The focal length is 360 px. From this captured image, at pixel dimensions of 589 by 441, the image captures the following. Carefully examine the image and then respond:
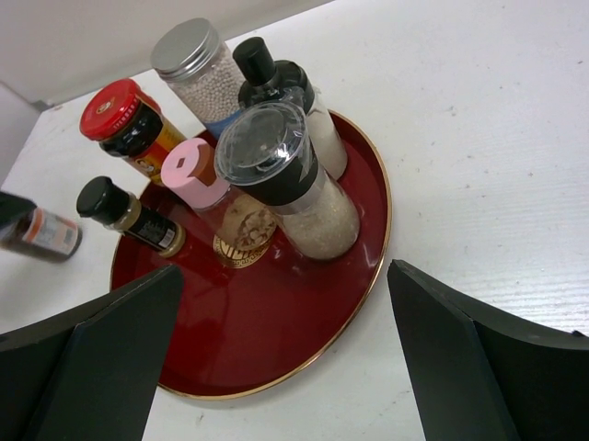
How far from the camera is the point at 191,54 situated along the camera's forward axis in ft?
0.875

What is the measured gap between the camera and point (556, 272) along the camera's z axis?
24.2cm

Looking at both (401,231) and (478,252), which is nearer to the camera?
(478,252)

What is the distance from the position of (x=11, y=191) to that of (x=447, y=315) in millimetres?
774

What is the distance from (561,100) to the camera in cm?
29.5

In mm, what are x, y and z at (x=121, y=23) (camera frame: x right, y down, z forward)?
(-287, -330, 588)

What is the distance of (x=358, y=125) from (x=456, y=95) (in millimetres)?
95

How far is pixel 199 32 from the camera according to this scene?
10.85 inches

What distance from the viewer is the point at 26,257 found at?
1.695ft

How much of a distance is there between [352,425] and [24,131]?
890 millimetres

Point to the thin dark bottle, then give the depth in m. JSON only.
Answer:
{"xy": [120, 213], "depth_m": 0.324}

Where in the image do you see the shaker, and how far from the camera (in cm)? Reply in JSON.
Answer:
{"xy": [276, 156], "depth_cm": 20.6}

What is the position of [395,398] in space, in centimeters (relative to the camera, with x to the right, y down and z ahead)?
(6.8, 12.0, 24.7)

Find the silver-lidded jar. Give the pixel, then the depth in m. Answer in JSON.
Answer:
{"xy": [189, 48], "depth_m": 0.271}

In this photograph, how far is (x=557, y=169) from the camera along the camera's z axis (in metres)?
0.272

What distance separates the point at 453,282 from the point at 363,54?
0.286 meters

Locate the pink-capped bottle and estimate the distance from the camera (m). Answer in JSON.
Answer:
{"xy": [195, 170], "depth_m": 0.269}

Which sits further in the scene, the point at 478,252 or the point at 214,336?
the point at 214,336

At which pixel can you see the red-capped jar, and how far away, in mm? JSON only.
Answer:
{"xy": [118, 110], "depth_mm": 304}

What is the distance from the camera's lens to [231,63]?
0.962ft

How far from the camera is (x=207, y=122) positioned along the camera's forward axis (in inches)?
12.68
